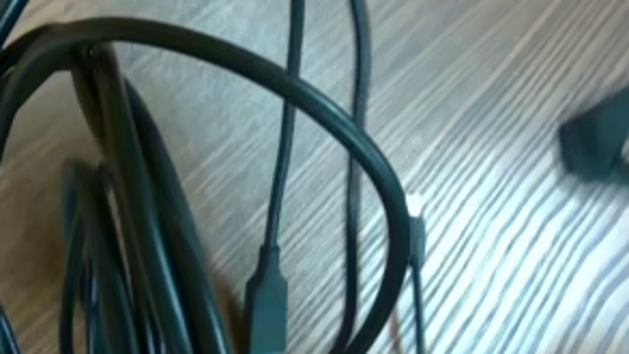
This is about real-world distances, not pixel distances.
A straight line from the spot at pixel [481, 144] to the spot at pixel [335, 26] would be 8.6 centimetres long.
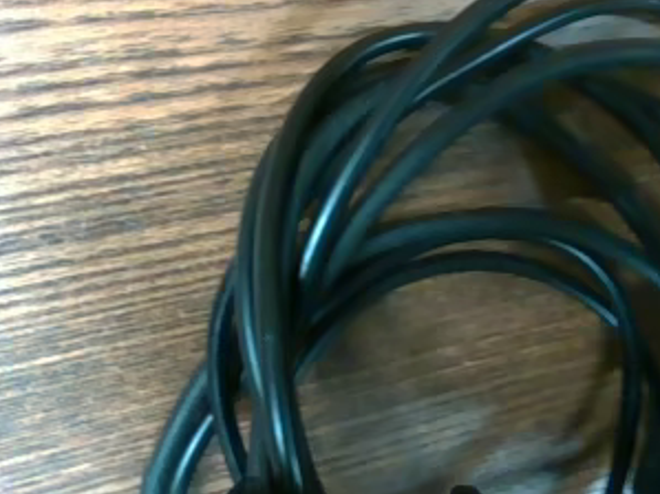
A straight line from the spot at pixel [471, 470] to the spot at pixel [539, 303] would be 3.5 centimetres long.
